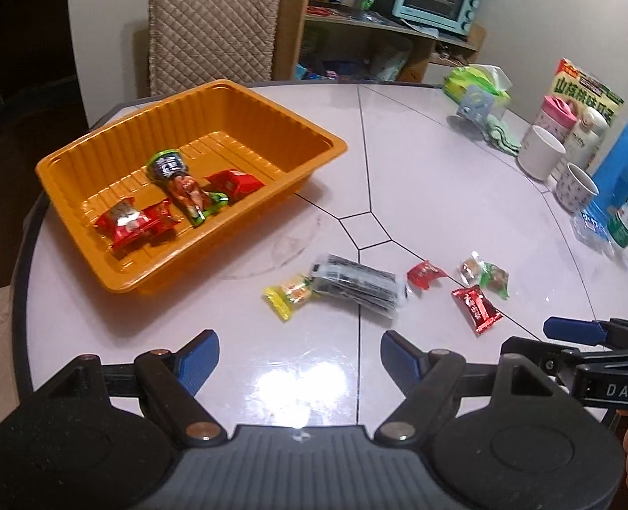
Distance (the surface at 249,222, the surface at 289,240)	4.6 cm
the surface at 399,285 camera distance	29.8 cm
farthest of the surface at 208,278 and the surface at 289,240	The surface at 289,240
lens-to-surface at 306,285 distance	29.1 cm
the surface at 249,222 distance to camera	33.3 cm
